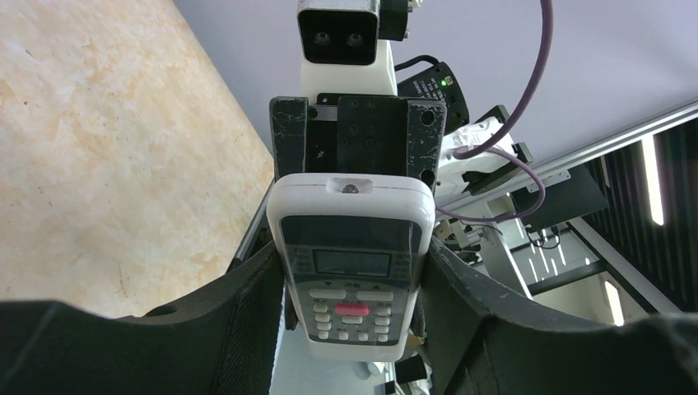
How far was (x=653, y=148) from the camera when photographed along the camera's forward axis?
3.19m

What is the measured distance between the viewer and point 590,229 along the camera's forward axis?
4.51 m

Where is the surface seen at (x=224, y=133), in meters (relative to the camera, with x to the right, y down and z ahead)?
(-0.227, -0.111, 0.617)

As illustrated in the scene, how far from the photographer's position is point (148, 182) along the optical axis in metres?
0.40

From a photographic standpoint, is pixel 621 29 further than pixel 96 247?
Yes

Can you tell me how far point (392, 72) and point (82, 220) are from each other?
29.5cm

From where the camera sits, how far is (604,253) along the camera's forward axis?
425.4cm

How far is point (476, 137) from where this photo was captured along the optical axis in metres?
0.44

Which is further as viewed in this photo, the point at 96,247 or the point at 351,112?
the point at 96,247

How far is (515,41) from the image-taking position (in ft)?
2.26

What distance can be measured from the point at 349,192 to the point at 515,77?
739mm

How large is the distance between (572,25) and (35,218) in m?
0.85

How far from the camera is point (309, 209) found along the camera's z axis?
110 millimetres

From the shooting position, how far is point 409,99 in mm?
203

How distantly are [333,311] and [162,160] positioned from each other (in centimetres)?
38.0

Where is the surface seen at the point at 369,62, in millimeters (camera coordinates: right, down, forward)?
(9, -78, 206)

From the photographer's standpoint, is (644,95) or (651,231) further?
(651,231)
